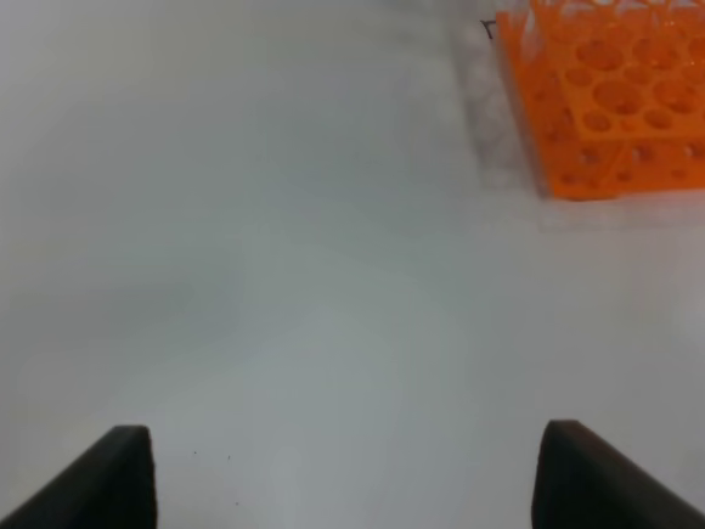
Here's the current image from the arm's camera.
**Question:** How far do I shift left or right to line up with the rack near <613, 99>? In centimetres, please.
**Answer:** 16.2 cm right

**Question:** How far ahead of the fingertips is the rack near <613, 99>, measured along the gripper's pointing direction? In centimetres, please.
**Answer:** 33.3 cm

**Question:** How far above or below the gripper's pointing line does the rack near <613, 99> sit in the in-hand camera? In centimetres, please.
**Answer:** 1.3 cm up

